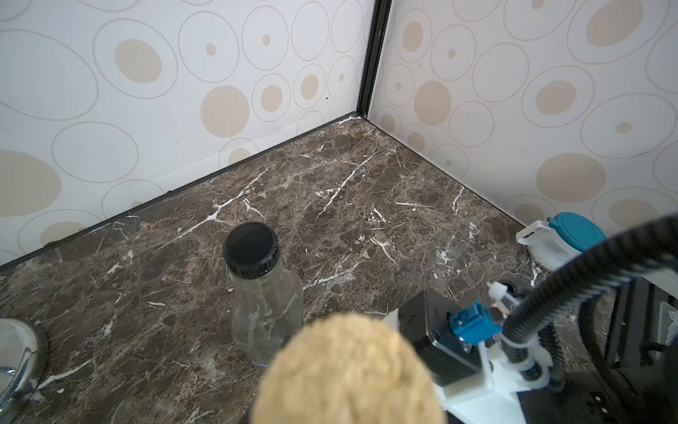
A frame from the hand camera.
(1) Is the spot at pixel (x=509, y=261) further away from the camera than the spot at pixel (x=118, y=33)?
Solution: yes
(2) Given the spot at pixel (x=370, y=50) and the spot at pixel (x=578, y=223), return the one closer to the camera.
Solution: the spot at pixel (x=578, y=223)
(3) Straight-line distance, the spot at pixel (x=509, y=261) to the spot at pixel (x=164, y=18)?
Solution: 707 mm
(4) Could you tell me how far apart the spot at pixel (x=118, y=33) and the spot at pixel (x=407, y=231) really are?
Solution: 548 mm
